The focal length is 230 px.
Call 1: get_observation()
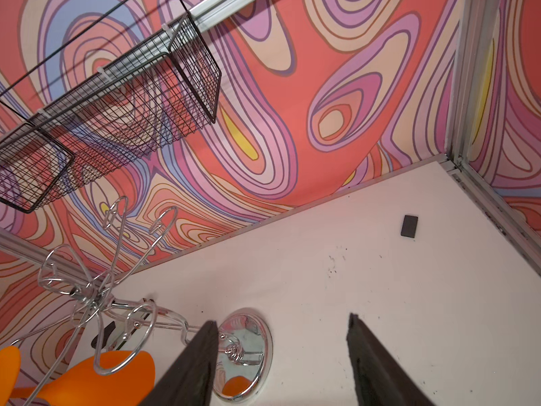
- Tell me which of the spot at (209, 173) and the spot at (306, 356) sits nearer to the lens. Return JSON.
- {"answer": "spot at (306, 356)"}
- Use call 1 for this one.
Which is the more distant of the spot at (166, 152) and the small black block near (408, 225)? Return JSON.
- {"answer": "spot at (166, 152)"}
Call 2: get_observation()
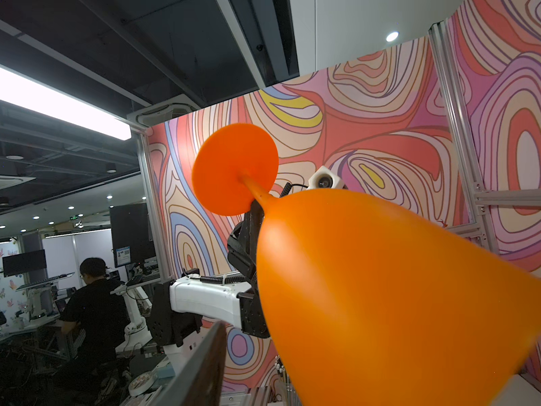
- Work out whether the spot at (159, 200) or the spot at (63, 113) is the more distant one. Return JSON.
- {"answer": "spot at (159, 200)"}
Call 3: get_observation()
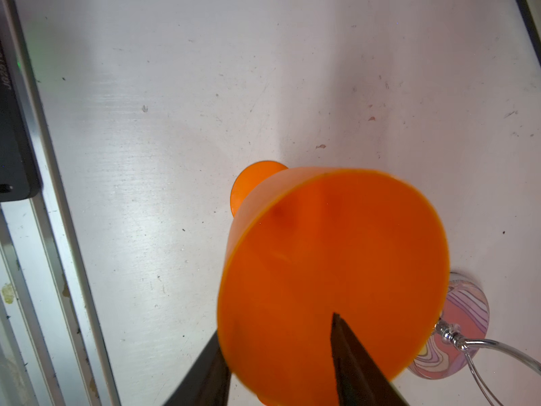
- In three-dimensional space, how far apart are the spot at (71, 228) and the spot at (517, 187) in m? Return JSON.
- {"answer_m": 0.529}
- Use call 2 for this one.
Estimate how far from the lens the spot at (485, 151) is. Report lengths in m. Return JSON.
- {"answer_m": 0.600}
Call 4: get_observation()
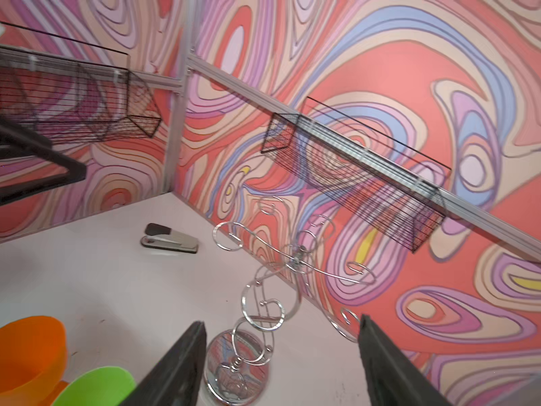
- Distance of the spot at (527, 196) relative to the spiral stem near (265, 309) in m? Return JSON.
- {"answer_m": 0.644}
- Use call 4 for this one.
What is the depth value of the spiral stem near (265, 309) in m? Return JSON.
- {"answer_m": 0.640}
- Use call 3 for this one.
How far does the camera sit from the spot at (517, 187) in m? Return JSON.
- {"answer_m": 0.303}
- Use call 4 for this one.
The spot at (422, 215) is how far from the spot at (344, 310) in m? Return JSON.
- {"answer_m": 0.361}
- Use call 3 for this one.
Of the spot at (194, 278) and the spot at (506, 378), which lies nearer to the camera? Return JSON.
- {"answer": "spot at (194, 278)"}
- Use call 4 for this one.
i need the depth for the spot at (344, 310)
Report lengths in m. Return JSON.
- {"answer_m": 0.712}
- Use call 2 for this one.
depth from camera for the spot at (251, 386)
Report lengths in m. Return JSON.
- {"answer_m": 0.775}
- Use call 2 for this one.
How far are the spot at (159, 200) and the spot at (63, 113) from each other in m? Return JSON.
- {"answer_m": 0.356}
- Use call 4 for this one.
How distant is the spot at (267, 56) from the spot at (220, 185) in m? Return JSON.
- {"answer_m": 0.424}
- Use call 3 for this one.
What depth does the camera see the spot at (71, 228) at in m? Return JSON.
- {"answer_m": 0.206}
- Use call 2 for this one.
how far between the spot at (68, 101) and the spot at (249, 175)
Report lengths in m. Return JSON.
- {"answer_m": 0.648}
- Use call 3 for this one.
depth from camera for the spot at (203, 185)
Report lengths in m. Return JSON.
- {"answer_m": 0.220}
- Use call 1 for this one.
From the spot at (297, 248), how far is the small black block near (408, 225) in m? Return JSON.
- {"answer_m": 0.251}
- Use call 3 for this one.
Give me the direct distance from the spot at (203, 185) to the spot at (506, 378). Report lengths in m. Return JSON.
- {"answer_m": 0.591}
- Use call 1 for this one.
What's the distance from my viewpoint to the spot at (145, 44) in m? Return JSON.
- {"answer_m": 0.359}
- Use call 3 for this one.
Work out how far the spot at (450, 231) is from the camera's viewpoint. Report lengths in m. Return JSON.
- {"answer_m": 0.293}
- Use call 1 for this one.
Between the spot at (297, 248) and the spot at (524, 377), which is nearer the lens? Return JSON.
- {"answer": "spot at (524, 377)"}
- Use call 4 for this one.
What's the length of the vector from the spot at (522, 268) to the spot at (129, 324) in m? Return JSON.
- {"answer_m": 0.860}
